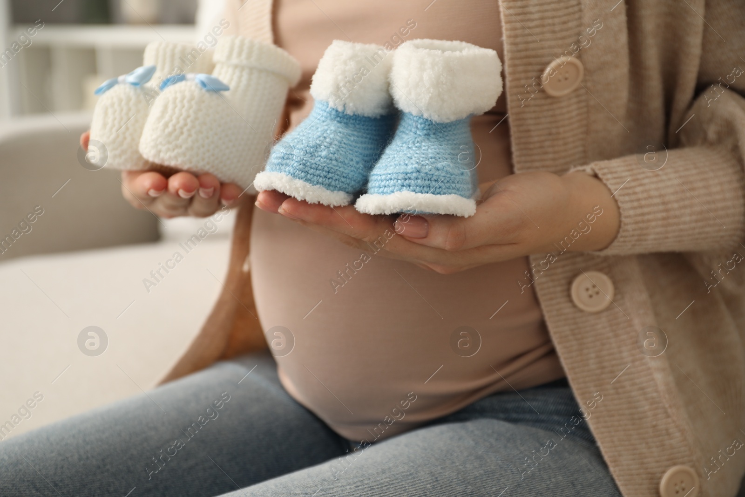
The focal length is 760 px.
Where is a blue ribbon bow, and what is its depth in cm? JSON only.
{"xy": [199, 79], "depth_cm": 42.2}
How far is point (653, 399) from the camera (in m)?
0.438
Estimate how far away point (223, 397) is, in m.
0.530
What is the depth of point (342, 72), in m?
0.377
